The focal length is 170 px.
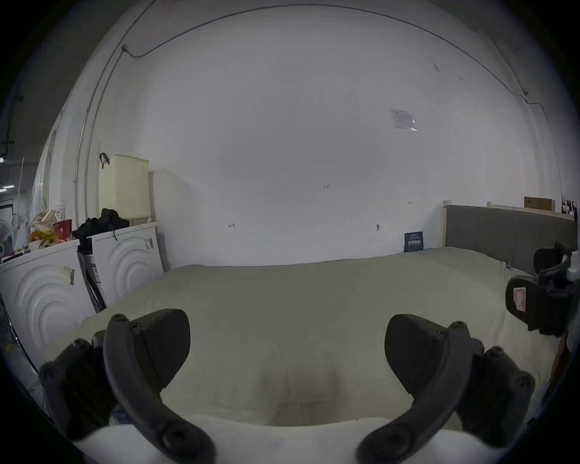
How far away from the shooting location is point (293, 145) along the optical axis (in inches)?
40.54

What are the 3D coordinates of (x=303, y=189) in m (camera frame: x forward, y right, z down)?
(1.069, 0.082, -0.267)

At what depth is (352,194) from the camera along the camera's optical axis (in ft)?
3.460

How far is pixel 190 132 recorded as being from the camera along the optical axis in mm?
1047

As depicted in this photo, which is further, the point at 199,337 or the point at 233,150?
the point at 233,150

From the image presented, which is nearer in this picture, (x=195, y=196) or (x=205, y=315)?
(x=205, y=315)

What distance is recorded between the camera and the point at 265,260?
1.147 m

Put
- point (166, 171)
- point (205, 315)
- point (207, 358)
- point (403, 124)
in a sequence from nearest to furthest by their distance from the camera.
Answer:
point (207, 358)
point (205, 315)
point (403, 124)
point (166, 171)

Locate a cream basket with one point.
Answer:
(123, 185)

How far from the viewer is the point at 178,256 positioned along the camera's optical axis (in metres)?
1.192

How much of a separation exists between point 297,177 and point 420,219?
0.934 meters

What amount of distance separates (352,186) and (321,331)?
2.925ft

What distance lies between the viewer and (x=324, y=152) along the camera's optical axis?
102.5 cm

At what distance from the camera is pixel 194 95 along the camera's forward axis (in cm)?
99.4

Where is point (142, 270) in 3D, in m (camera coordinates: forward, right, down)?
(0.862, -0.963, 0.253)

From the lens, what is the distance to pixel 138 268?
82.9 centimetres

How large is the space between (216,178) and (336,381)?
122.1cm

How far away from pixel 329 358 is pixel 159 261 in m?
1.279
